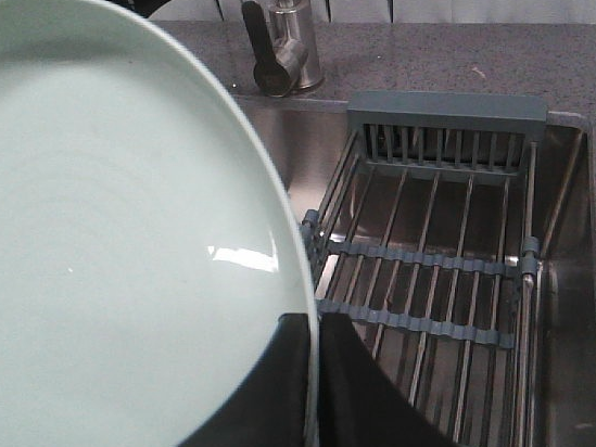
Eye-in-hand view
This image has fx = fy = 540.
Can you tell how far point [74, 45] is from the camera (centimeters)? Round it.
17 cm
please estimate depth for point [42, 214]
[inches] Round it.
7 in
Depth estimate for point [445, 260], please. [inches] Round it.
19 in
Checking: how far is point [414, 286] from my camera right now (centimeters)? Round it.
46 cm
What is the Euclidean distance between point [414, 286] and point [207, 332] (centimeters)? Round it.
32 cm
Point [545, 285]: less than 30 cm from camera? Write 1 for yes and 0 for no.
0
